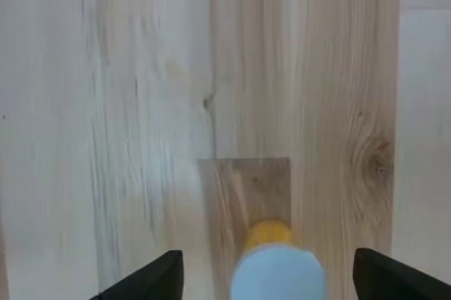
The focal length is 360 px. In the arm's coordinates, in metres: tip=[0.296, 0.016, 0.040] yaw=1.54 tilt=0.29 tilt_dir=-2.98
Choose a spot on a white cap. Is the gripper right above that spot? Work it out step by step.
White cap: pixel (278, 291)
Going straight down, the gripper lands at: (268, 266)
Error right in the image ≈ 0.002 m
Error up in the image ≈ -0.004 m
Image right, in the arm's axes = (cos(yaw), sin(yaw)) = (cos(1.54), sin(1.54)) = (0.031, 1.000)
Image up, in the arm's axes = (-sin(yaw), cos(yaw)) = (-1.000, 0.031)
Move = error right × image right + error up × image up = 0.002 × (0.031, 1.000) + (-0.004) × (-1.000, 0.031) = (0.004, 0.002) m
Goal = tip + move = (0.296, 0.016) + (0.004, 0.002) = (0.300, 0.018) m
Length of the move = √(0.004² + 0.002²) = 0.004 m
Lined up (within 0.02 m)? 0.004 < 0.02, so yes
